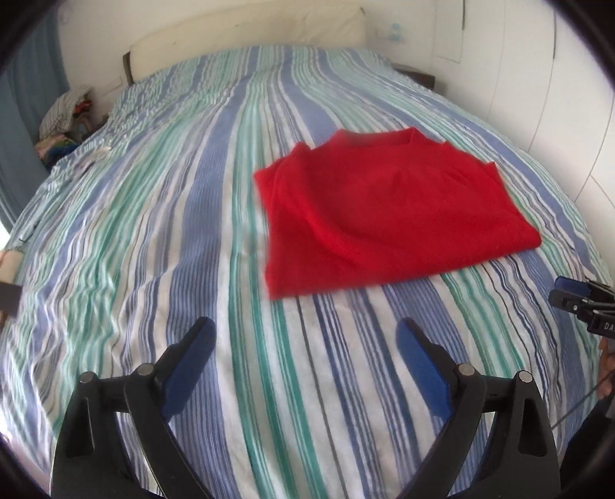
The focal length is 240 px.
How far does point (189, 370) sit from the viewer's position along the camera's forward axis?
0.253 feet

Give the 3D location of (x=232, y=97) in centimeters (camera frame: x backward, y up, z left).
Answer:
(-68.4, 56.1, 26.0)

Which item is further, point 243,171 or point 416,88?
point 416,88

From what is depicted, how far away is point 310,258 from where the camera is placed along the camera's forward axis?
0.702ft

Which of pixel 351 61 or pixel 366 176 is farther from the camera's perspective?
pixel 351 61

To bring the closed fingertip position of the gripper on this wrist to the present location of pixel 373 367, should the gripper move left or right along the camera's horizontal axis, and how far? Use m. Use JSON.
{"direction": "right", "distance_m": 0.051}

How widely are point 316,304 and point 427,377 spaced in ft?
0.414

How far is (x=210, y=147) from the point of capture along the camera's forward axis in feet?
1.240

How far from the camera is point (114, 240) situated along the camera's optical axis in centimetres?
25.1

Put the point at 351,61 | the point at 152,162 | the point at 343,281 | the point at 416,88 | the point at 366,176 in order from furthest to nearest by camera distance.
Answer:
the point at 351,61 > the point at 416,88 > the point at 152,162 > the point at 366,176 > the point at 343,281

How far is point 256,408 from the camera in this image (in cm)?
14.2

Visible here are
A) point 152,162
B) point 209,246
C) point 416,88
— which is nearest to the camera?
point 209,246

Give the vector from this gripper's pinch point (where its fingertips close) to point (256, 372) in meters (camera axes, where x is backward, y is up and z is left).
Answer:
(-0.030, -0.054, 0.036)

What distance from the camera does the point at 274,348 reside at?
17.2cm

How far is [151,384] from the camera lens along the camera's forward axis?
59 mm

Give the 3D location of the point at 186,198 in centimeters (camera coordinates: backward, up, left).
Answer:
(-28.9, 7.6, 16.1)

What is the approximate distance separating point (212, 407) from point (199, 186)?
0.906ft

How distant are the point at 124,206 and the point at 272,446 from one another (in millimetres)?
384

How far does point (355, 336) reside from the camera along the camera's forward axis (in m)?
0.174

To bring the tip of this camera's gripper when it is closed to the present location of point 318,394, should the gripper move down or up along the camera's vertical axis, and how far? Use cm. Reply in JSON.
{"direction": "down", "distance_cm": 6.5}

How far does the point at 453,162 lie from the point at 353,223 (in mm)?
233

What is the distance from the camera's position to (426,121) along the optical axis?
16.52 inches

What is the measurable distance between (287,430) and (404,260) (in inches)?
6.63

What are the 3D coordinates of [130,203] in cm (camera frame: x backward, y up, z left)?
(-30.1, 8.2, 28.3)

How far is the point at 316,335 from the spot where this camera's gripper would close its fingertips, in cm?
5.5

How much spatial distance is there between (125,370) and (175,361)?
0.156 m
